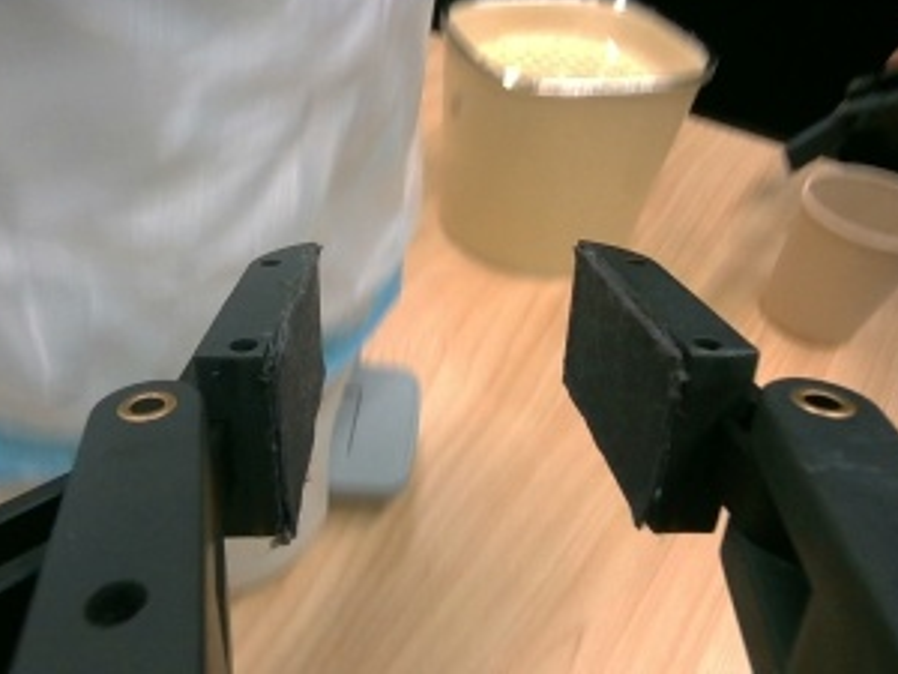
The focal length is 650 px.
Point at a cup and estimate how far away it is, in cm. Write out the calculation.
Location: (842, 283)
Endpoints: (830, 342), (891, 173)
Size in the image = sqrt((891 - 830)^2 + (342 - 173)^2) = 180 px
True size ≈ 10.0 cm
Depth = focal length * true size / size in the image = 650 * 10.0 / 180 = 36.1 cm
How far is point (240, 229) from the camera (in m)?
0.131
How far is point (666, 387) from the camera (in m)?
0.080
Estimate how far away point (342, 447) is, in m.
0.279
